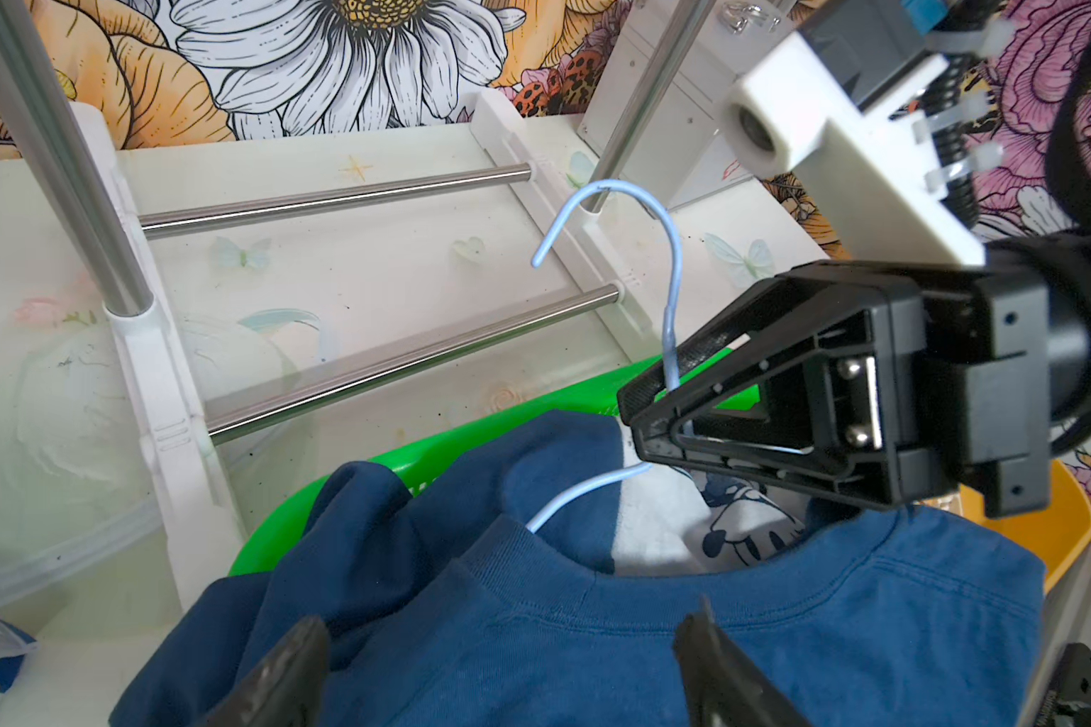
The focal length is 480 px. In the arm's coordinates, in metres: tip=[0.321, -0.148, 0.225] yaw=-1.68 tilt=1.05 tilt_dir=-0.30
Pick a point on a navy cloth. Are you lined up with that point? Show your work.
Navy cloth: pixel (507, 698)
Spot straight below the gripper: (438, 663)
Offset right in the picture: about 0.027 m
Offset up in the picture: about -0.009 m
Picture right, in the arm's axes = (cos(yaw), sin(yaw)) = (cos(-1.68), sin(-1.68)) = (-0.109, -0.994)
Picture up, in the arm's axes = (-sin(yaw), cos(yaw)) = (0.994, -0.109)
Move = offset right * picture right + offset up * picture up = 0.027 * (-0.109, -0.994) + (-0.009) * (0.994, -0.109) = (-0.012, -0.026) m
Goal = tip + move = (0.321, -0.148) + (-0.012, -0.026) = (0.309, -0.174) m
Length of the move = sqrt((-0.012)^2 + (-0.026)^2) = 0.029 m
Lined up (within 0.02 m)? 0.029 >= 0.02, so no
